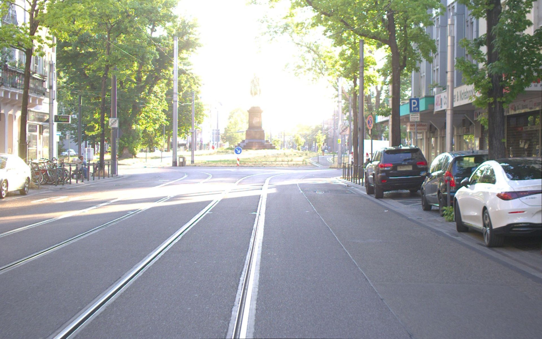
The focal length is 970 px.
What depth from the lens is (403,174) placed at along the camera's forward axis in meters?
32.9

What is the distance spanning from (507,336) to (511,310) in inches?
61.4

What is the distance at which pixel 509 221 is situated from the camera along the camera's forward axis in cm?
1562

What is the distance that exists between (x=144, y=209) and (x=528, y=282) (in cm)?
1516

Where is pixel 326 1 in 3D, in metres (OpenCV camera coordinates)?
(2.28, -6.46, 38.28)

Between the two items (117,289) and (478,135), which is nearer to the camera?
(117,289)

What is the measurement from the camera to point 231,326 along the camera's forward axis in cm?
851

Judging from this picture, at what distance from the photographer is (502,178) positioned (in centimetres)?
1625

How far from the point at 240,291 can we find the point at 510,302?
290 centimetres

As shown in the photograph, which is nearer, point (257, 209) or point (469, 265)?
point (469, 265)

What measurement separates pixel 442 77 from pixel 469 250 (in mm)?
42377

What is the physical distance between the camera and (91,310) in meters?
9.44

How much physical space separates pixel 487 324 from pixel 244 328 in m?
2.26

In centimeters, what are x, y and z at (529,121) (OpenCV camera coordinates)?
(950, -161, 3527)

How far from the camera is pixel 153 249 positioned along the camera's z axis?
49.7 ft

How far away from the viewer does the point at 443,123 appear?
52.6m

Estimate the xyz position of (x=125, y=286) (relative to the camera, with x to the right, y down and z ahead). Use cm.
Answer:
(-162, 135, 1090)

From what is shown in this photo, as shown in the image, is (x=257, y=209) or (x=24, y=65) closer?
(x=257, y=209)

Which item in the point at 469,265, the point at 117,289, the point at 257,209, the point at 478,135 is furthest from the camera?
the point at 478,135

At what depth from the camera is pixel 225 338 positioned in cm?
797

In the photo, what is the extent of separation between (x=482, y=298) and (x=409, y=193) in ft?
82.2

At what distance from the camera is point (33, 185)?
3500 centimetres

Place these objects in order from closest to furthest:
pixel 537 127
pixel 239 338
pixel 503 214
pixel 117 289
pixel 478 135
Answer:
pixel 239 338 < pixel 117 289 < pixel 503 214 < pixel 537 127 < pixel 478 135
